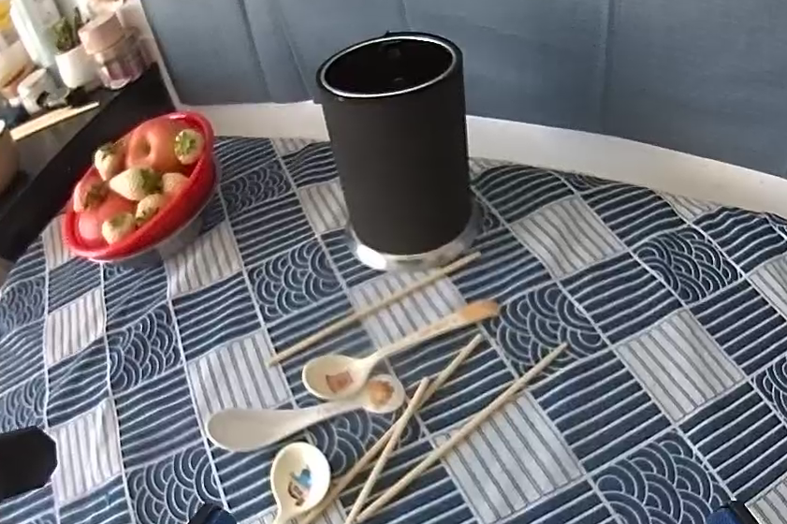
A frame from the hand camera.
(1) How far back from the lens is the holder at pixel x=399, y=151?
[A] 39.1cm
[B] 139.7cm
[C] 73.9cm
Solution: [A] 39.1cm
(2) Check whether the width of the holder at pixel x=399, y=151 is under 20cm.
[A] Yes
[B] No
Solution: [A] Yes
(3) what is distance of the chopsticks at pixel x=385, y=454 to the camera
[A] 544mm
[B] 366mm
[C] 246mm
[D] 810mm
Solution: [B] 366mm
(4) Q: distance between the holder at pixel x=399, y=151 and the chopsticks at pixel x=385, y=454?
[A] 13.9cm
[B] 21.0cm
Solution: [B] 21.0cm
